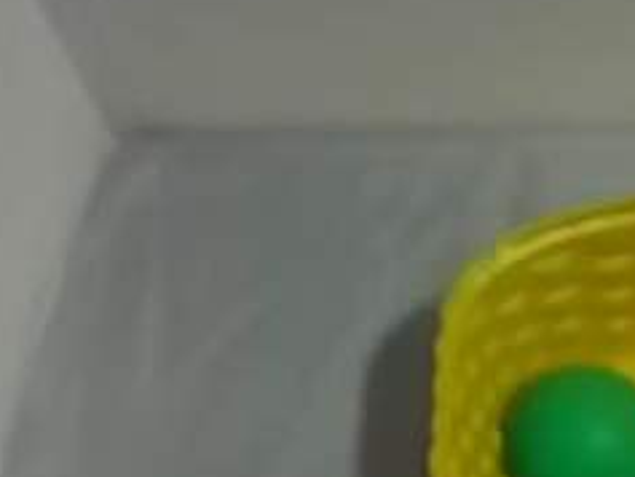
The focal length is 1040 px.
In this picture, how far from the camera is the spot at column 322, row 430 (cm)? 50.0cm
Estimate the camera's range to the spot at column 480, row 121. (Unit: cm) 57.3cm
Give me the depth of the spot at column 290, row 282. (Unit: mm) 550mm
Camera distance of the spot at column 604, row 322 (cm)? 44.6cm
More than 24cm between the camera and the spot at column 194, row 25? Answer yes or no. Yes
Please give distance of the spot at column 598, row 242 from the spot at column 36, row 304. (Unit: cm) 31.3cm
